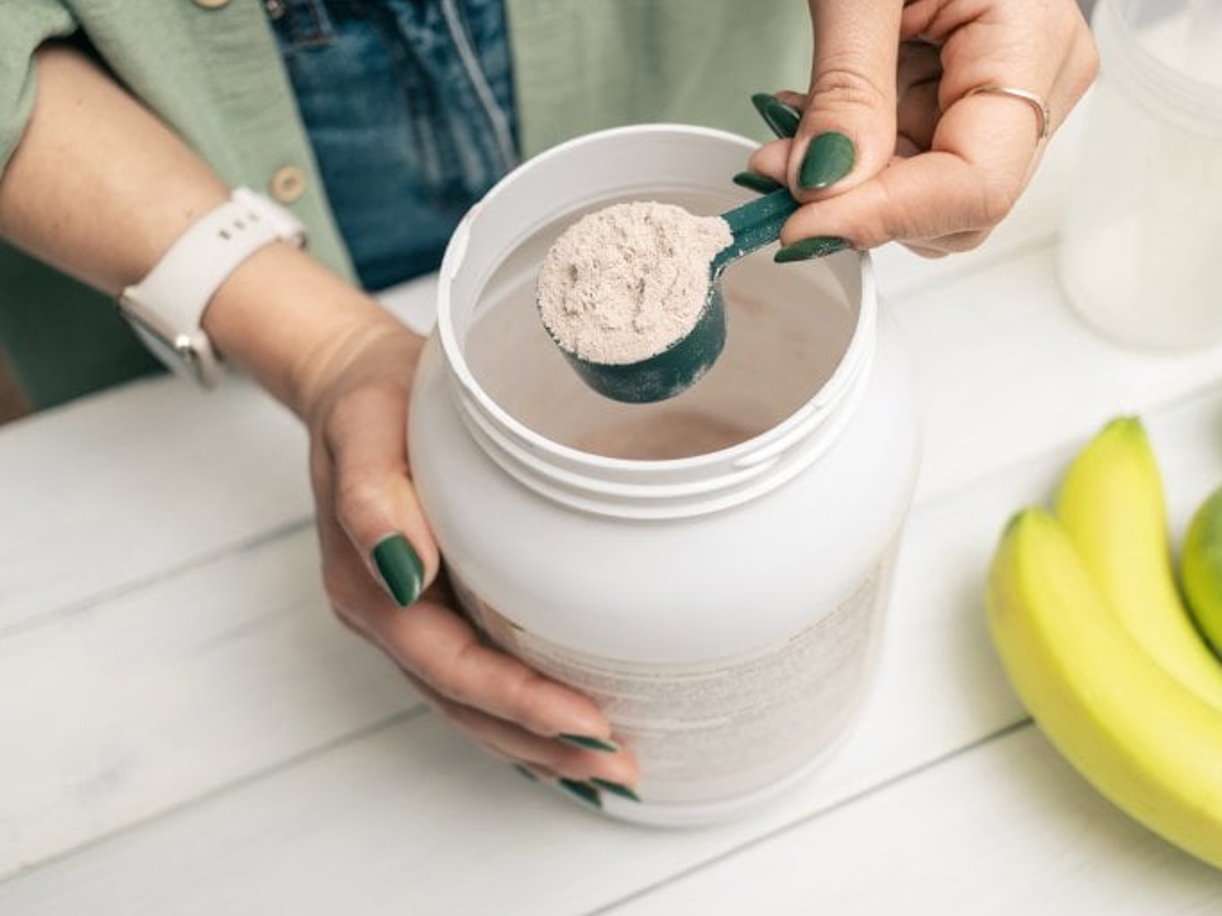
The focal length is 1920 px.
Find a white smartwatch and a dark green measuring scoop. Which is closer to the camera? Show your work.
White smartwatch: at (201, 279), depth: about 62.0 cm
Dark green measuring scoop: at (707, 324), depth: about 47.7 cm
Compare the depths: 47.7 < 62.0
Closer: dark green measuring scoop
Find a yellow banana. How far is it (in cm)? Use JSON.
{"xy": [1140, 560], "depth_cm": 61.4}
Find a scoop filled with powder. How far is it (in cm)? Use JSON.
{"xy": [648, 292], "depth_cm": 46.7}
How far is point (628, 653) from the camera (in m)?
0.484
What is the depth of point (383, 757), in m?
0.613
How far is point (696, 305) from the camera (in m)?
0.466
